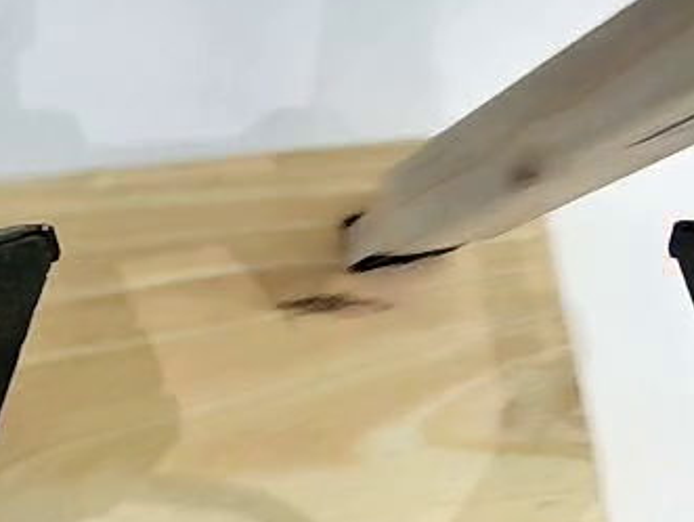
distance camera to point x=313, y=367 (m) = 0.153
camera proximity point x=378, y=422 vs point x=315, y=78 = point x=378, y=422
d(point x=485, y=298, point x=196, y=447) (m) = 0.084
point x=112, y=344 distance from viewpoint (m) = 0.133
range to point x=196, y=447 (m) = 0.139
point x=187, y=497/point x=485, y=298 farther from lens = point x=485, y=298
